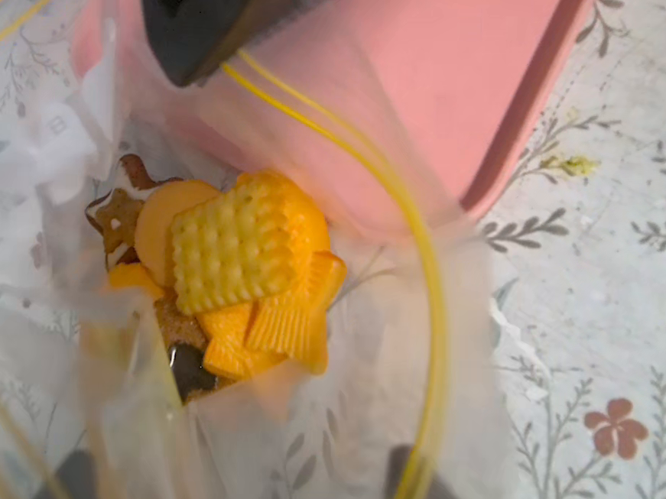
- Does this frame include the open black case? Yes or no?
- No
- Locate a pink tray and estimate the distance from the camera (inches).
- (456, 57), 7 inches
